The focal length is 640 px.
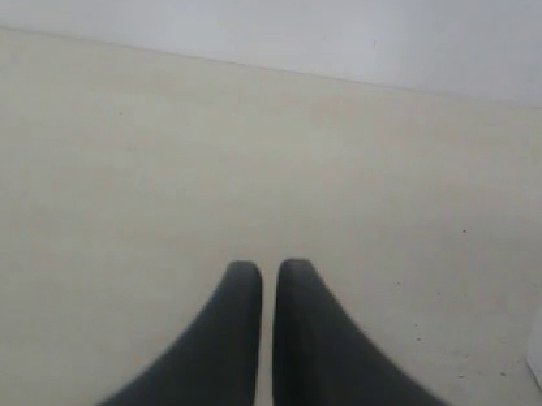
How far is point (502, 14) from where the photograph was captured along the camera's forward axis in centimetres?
64.0

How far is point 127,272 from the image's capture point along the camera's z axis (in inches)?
15.61

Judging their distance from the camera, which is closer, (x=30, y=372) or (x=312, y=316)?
(x=312, y=316)

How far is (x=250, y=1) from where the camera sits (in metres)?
0.627

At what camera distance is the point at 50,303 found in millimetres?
368

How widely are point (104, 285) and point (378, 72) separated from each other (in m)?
0.409

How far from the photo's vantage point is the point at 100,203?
1.464 feet

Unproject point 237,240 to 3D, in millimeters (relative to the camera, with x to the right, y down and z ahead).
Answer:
(-23, 25, 438)

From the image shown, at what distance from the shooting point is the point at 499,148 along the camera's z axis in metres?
0.612

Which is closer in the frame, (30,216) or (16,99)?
(30,216)

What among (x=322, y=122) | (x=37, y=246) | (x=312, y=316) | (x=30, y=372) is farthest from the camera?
(x=322, y=122)

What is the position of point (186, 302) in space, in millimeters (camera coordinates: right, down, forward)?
(-50, 59, 384)

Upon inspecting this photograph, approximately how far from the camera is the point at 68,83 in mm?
577

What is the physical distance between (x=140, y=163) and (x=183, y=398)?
43.4 centimetres

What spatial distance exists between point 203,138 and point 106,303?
201 millimetres

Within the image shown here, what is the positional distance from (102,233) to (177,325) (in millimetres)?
93

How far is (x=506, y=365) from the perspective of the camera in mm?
384

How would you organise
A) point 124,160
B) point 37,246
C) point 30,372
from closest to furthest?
point 30,372, point 37,246, point 124,160

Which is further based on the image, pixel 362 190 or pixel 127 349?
pixel 362 190

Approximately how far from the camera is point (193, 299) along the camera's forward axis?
387 millimetres

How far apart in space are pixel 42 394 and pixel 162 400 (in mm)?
280

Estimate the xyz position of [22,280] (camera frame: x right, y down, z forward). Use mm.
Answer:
(-143, 44, 379)

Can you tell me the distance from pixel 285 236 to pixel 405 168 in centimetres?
15.7
